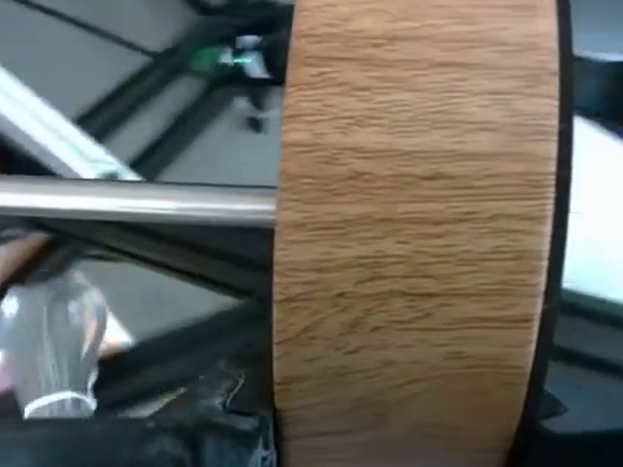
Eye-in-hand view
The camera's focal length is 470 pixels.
[request] Please compute the straight-line distance between the wooden disc at column 421, row 235 and point column 112, row 189.
[reply] 10.5 cm
[request] Depth estimate for point column 214, row 383, please.
[reply] 7.0 cm
[request] Estimate the distance from the camera to point column 369, row 354.
[reply] 6.2 cm
[request] what's the real distance the thin metal stem at column 95, row 202 to point column 411, row 422
[reply] 10.8 cm
